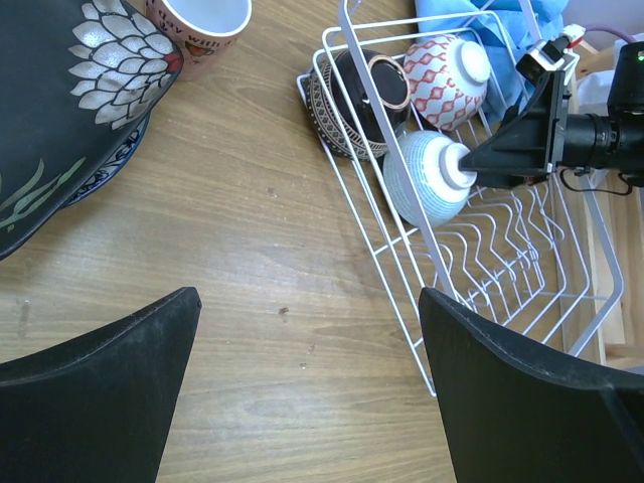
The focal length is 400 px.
**what depth is the point at (403, 346) at**
Around 43.7 centimeters

**Distance of the point at (364, 378) from the lens?**
Around 40.4 centimeters

**which one is more distant the point at (447, 110) or the point at (139, 183)**
The point at (447, 110)

**Is the gap between the camera and the point at (443, 350) smaller than 8 centimeters?**
No

**What's the distance from my viewpoint to the point at (541, 104)?**
Around 37.8 centimeters

**Estimate how far from the lens the point at (334, 85) is.**
Around 35.7 centimeters

